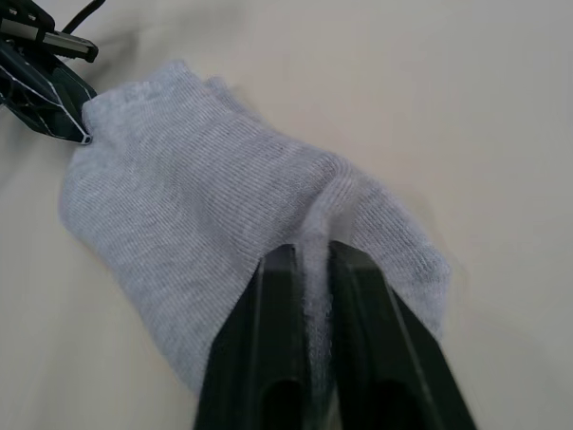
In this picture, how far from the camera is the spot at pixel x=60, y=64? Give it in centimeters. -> I'd estimate 19.9 centimeters.
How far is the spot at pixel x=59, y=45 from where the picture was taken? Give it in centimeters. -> It's 20.1 centimeters away.
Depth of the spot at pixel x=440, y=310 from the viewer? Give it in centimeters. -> It's roughly 9.6 centimeters from the lens.
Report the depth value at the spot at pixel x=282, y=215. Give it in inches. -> Roughly 4.2 inches from the viewpoint.
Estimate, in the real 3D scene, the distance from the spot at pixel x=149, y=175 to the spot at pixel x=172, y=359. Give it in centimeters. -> Best guess: 7.1 centimeters.
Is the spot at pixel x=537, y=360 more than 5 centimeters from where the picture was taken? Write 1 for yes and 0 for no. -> 1
